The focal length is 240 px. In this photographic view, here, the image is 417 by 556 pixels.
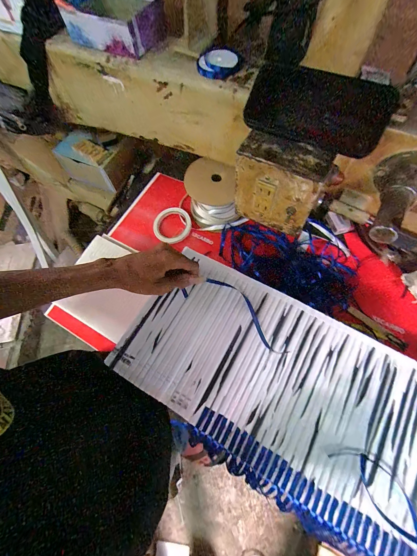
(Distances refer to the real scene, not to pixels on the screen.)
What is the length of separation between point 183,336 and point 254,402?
0.454ft

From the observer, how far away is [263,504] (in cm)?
102.4

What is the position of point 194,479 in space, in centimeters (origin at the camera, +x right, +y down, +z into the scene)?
(-5.9, 88.4, 106.8)

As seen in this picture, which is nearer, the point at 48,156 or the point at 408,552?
the point at 408,552

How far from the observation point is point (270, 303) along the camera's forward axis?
1.270 ft

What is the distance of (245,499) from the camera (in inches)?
40.89

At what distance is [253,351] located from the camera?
14.25 inches

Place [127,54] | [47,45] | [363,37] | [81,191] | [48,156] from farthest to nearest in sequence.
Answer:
[81,191]
[48,156]
[47,45]
[127,54]
[363,37]

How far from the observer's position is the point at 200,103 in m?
0.41

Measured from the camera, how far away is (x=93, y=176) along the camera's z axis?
3.012 feet

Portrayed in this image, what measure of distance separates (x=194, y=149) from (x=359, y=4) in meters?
0.31

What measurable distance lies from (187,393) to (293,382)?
150 millimetres

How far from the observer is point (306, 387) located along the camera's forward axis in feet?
1.11

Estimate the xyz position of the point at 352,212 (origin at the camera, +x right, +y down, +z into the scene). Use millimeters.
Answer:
(228, -104, 386)

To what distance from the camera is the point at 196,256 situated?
0.42 m

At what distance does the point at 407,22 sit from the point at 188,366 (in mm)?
476

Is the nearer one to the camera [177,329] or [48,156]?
[177,329]

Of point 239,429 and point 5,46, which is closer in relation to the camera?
point 239,429

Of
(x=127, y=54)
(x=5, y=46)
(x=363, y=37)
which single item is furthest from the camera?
(x=5, y=46)

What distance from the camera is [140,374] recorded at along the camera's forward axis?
14.18 inches

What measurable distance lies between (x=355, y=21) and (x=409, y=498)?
54.6cm

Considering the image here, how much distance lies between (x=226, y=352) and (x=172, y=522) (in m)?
1.13

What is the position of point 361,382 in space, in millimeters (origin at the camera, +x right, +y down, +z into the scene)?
(212, 145, 337)
